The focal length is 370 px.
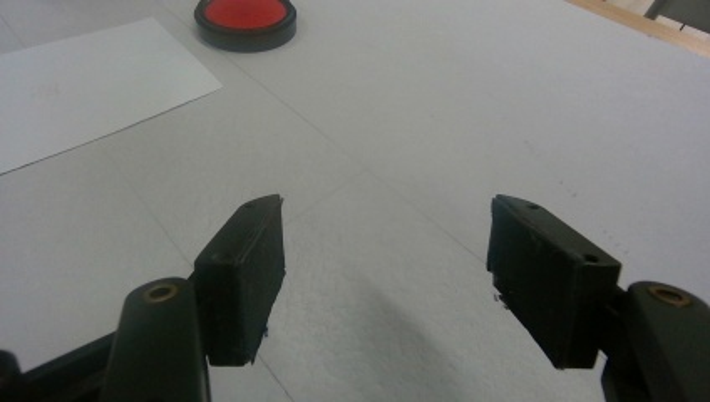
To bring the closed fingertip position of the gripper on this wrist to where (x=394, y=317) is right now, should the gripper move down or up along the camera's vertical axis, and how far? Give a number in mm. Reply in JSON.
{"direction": "down", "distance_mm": 38}

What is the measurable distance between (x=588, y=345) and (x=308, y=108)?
0.178 m

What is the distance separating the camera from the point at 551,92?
0.787 feet

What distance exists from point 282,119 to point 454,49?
0.144 meters

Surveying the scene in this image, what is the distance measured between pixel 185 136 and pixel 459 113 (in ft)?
0.510

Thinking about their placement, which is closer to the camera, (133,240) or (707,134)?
(133,240)

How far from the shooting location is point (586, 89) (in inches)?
9.69

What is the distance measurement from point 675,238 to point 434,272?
12.3 cm

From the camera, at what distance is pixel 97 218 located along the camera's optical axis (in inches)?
6.08

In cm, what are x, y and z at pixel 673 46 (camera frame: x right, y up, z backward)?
(26.0, 12.5, -29.4)

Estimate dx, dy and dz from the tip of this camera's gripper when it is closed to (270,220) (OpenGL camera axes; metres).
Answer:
(-0.029, 0.002, 0.026)

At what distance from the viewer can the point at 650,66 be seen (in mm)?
272

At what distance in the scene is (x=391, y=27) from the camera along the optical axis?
0.910ft

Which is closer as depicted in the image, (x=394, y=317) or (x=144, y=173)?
(x=394, y=317)

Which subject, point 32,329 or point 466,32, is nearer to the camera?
point 32,329

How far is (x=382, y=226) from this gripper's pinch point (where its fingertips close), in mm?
52

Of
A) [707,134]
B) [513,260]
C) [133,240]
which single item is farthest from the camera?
[707,134]

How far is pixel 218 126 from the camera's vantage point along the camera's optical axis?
19.5 cm

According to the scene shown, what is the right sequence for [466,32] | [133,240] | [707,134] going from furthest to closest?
1. [466,32]
2. [707,134]
3. [133,240]

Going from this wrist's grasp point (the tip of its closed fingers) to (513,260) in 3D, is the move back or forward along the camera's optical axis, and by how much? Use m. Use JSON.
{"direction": "back", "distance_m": 0.026}

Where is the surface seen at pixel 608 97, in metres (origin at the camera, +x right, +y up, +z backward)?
(0.171, 0.069, -0.243)

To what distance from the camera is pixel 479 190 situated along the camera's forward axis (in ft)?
0.598

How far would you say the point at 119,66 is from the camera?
221mm

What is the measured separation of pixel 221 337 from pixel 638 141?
0.828 feet

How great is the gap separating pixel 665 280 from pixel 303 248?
0.158 metres

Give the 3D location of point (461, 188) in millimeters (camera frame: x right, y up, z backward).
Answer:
(53, 6, -182)

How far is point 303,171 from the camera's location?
0.591ft
